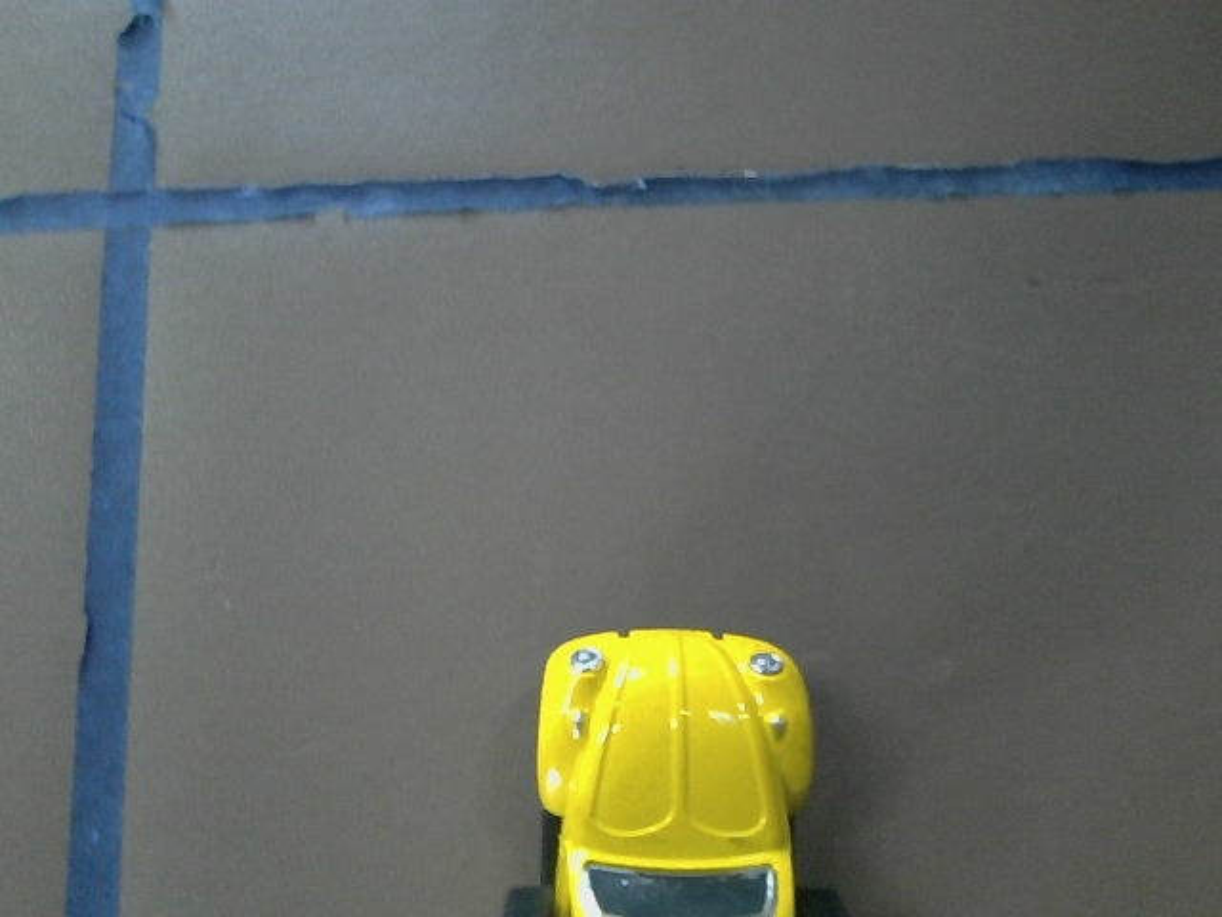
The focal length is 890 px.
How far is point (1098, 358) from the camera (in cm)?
20.3
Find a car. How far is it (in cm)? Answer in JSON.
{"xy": [676, 734], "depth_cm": 14.4}
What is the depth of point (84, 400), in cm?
19.0
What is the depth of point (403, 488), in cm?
18.9
